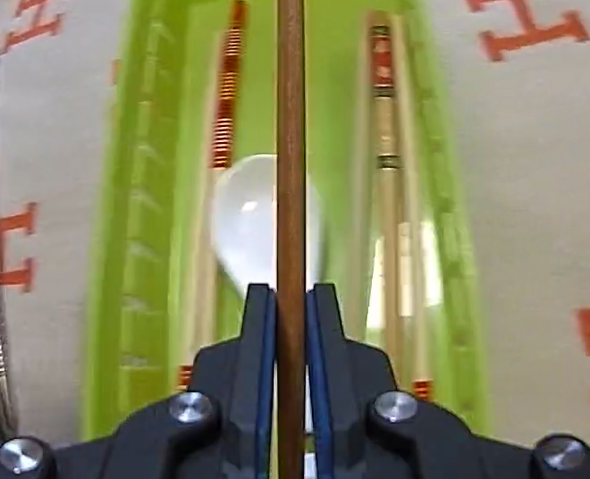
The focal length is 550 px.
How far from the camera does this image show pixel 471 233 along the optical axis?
18.7cm

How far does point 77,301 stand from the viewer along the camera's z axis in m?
0.218

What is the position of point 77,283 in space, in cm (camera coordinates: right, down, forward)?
(-9.2, 2.1, 22.0)

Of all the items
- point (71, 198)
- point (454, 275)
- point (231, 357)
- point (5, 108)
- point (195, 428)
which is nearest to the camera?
point (195, 428)

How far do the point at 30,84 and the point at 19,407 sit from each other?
170mm

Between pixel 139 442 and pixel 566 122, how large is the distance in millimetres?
183

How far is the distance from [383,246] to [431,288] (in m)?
0.023

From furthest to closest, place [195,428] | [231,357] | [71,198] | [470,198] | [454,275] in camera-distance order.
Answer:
[71,198]
[470,198]
[454,275]
[231,357]
[195,428]

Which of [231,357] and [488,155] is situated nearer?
[231,357]

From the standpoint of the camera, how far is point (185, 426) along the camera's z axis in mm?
76

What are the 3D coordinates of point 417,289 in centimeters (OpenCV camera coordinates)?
(4.1, 1.7, 18.3)

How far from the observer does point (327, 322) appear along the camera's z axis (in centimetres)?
10.6

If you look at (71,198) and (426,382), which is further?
(71,198)

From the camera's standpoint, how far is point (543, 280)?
174 mm

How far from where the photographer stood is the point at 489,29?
8.20 inches

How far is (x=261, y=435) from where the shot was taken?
0.258 feet

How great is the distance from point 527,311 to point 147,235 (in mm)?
136

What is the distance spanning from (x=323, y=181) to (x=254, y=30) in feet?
0.275

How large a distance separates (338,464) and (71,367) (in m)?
0.167

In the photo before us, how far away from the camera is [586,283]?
0.551 ft

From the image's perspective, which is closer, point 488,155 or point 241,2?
point 488,155

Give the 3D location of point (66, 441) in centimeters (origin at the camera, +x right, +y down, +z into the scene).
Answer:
(-9.1, 8.5, 20.0)

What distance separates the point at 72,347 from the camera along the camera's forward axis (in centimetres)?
21.2
